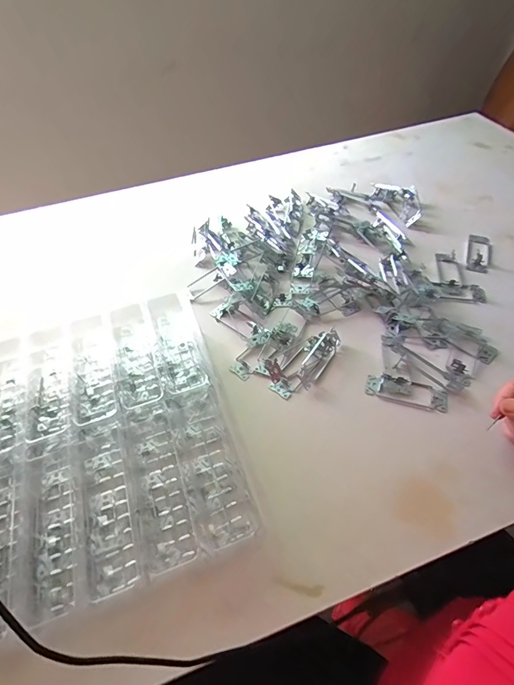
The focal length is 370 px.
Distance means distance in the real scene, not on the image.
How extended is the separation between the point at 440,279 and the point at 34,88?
4.475ft

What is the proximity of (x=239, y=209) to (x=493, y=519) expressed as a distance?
67.0 cm

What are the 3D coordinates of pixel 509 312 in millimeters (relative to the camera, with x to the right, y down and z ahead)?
(397, -48, 585)

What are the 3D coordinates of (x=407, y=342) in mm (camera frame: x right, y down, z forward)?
(223, 0, 552)

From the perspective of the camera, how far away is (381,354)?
1.807 ft

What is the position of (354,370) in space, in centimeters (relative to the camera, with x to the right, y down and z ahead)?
(14.2, 4.1, 54.4)

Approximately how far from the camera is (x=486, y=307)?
59.0cm

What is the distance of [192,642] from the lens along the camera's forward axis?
0.35 metres

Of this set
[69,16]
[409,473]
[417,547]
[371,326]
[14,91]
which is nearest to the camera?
[417,547]

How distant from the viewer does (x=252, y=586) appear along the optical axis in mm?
381

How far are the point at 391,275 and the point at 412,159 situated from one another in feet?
1.53

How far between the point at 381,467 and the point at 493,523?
0.13m

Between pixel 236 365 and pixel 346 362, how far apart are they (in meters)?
0.16

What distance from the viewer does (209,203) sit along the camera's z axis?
810 millimetres

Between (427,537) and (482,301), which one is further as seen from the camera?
(482,301)

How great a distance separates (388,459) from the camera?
1.537ft

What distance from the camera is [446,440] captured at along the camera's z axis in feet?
1.54

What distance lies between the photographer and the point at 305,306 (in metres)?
0.60

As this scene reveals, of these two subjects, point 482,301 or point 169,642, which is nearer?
point 169,642

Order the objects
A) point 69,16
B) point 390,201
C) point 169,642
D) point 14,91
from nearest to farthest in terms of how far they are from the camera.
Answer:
point 169,642
point 390,201
point 69,16
point 14,91

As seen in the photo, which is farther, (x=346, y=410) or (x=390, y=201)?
(x=390, y=201)

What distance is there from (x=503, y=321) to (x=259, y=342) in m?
0.38

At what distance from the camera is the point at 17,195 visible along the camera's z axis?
144.2 centimetres
